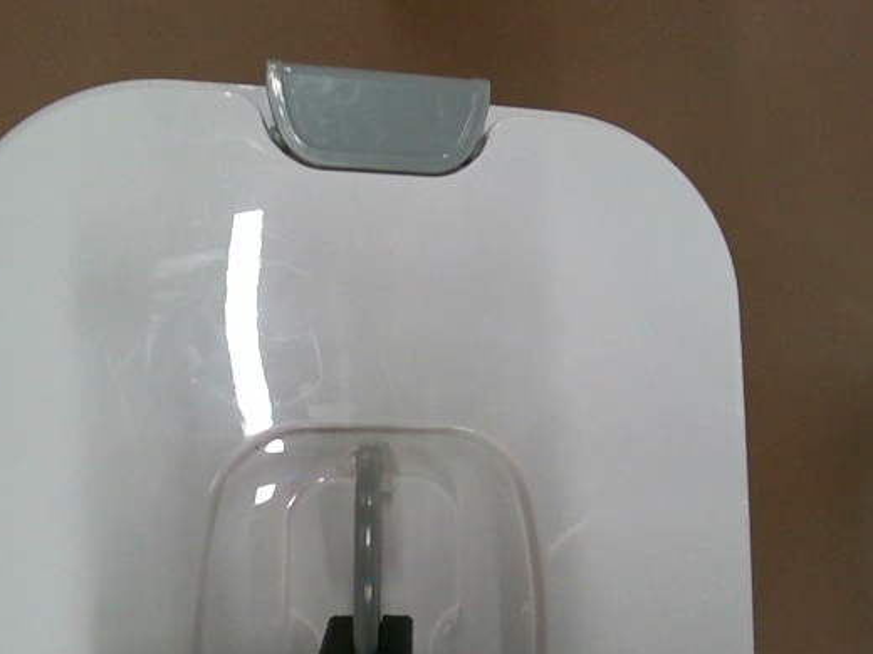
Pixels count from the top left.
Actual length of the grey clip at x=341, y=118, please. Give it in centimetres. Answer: I'd say 6.0 centimeters.
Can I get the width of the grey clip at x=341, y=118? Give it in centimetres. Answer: Looks like 2.8 centimeters.
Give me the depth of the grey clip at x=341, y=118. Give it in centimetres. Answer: About 18.5 centimeters from the camera.
